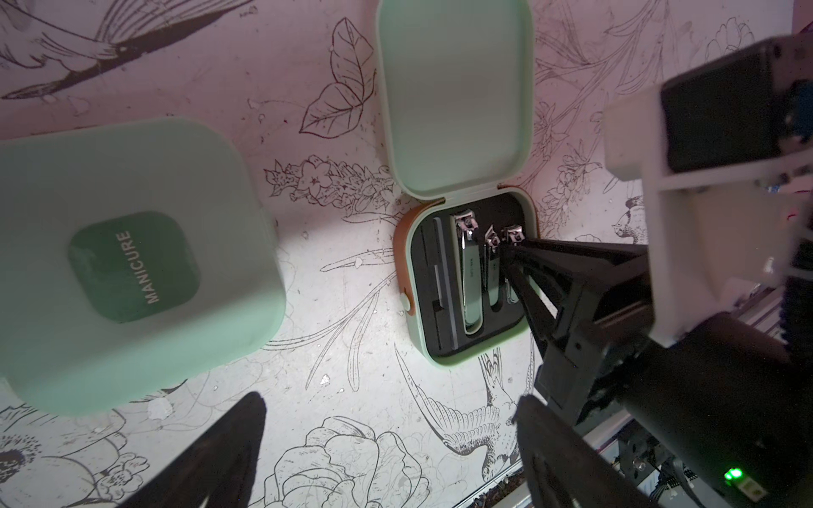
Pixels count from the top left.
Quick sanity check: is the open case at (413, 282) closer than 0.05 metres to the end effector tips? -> No
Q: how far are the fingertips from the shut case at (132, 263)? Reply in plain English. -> Distance from the claw tips to the shut case at (132, 263) is estimated at 12.2 centimetres.
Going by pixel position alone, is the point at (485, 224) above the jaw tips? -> Yes.
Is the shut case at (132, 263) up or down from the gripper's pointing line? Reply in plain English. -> In the gripper's own frame, the vertical direction toward the shut case at (132, 263) is up.
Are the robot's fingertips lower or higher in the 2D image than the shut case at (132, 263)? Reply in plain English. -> The robot's fingertips are lower in the 2D image.
